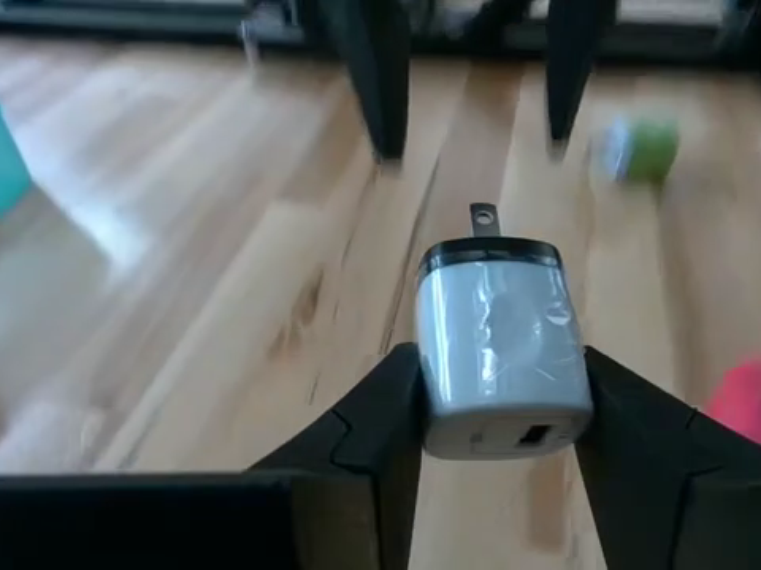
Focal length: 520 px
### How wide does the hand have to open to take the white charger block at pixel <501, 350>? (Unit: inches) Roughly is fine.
Looks like 1 inch.

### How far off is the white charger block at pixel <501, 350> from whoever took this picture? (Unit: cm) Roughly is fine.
Approximately 8 centimeters.

